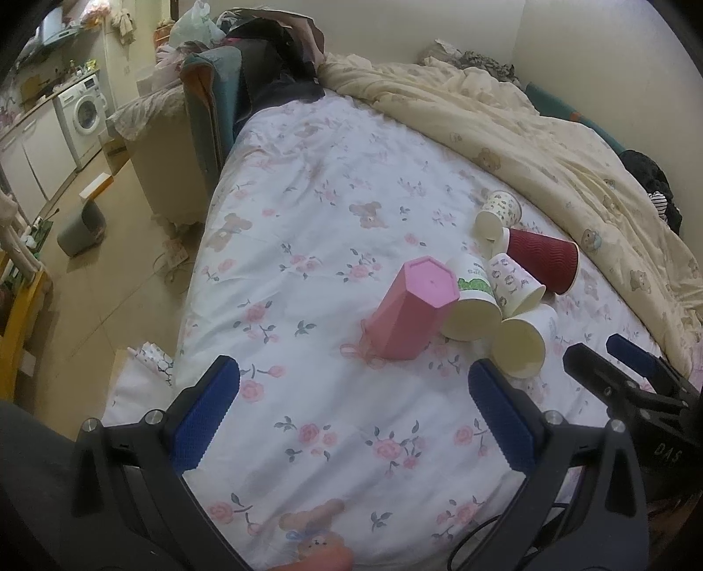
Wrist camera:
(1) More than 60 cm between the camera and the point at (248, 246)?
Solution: Nope
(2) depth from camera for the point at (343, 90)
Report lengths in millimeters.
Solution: About 748 mm
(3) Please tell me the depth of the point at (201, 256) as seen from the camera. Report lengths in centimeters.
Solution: About 29.6 cm
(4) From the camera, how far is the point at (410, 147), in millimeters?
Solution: About 543 mm
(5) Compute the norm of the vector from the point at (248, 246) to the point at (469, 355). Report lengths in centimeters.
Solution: About 28.4 cm
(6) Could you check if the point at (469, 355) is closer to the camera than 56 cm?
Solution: Yep
